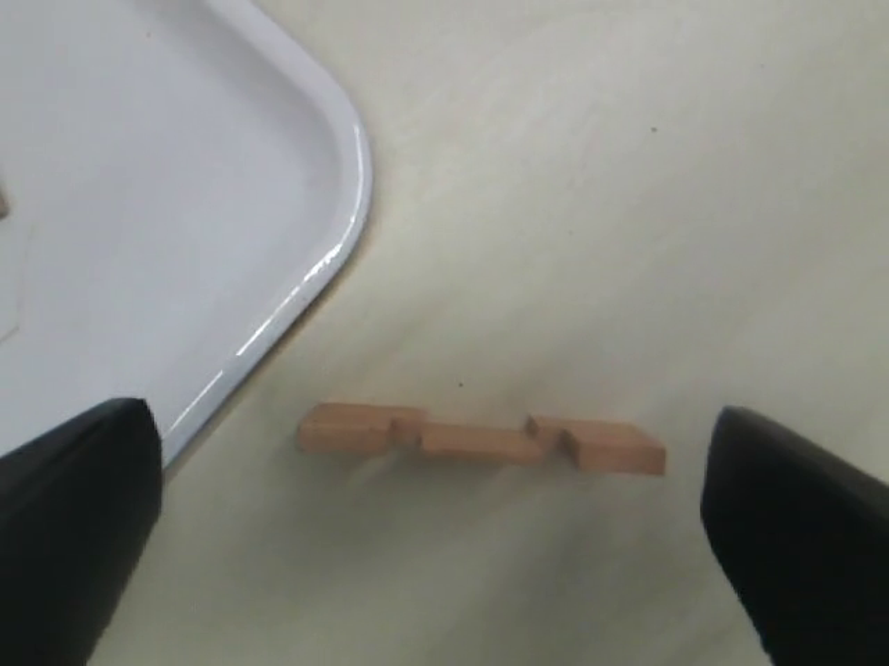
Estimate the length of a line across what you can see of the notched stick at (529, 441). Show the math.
Real size ≈ 7.3 cm
Endpoints: (301, 425), (665, 451)
Size in the image = √((665 - 301)² + (451 - 425)²) = 365 px
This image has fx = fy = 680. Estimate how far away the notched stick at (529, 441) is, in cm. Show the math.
Depth = focal length · real size / size in the image = 680 · 7.3 / 365 = 13.6 cm
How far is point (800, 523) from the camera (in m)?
0.094
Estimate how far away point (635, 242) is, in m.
0.159
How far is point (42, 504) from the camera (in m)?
0.087
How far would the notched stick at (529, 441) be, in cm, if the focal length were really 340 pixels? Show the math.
Depth = focal length · real size / size in the image = 340 · 7.3 / 365 = 6.8 cm
